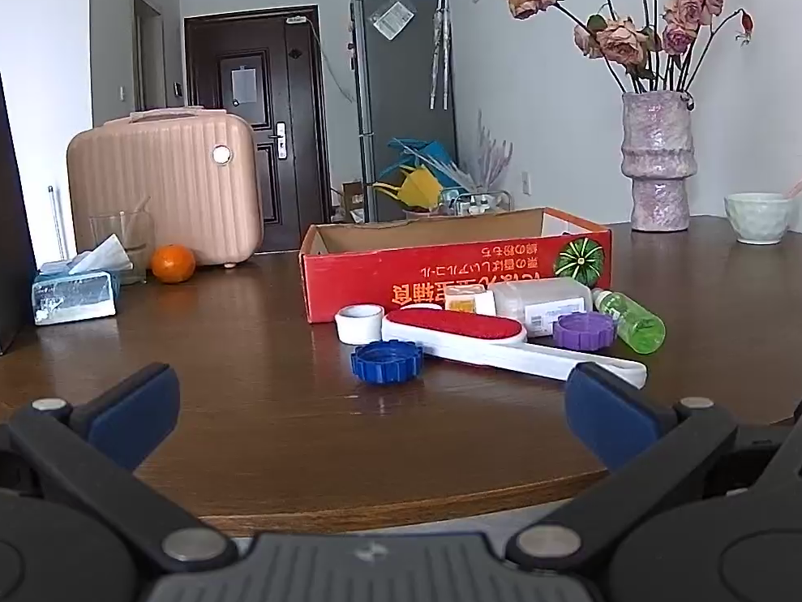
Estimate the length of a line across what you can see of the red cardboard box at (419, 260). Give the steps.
Physical size ≈ 32.0 cm
Endpoints: (302, 275), (611, 238)
Apparent size = √((611 − 302)² + (275 − 238)²) = 311 px
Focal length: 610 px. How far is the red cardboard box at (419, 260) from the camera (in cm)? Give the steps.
Distance from the camera = focal length × physical size ÷ apparent size = 610 × 32.0 ÷ 311 = 62.8 cm
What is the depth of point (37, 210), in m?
2.865
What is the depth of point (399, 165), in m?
3.307
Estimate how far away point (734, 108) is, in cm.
99.2
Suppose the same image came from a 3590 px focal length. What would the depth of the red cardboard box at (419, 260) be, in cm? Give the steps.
Distance from the camera = focal length × physical size ÷ apparent size = 3590 × 32.0 ÷ 311 = 369.4 cm
